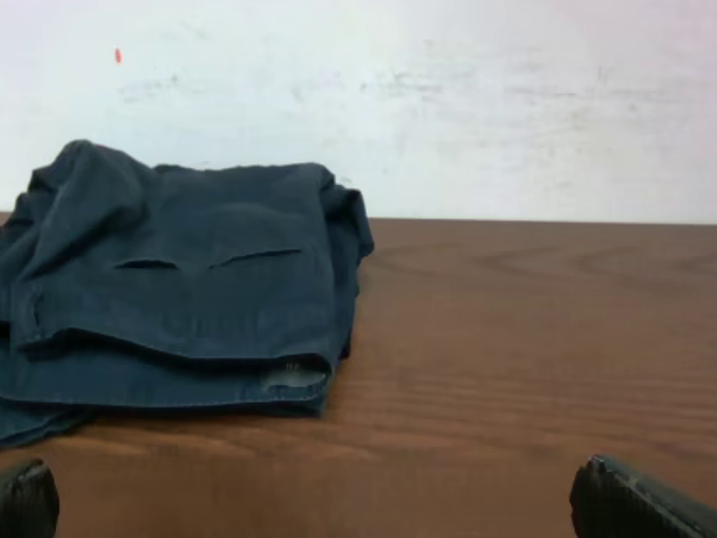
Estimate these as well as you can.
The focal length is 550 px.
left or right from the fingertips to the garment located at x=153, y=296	left
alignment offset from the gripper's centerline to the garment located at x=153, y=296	91 mm to the left, 65 mm down
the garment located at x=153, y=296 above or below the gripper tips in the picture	above
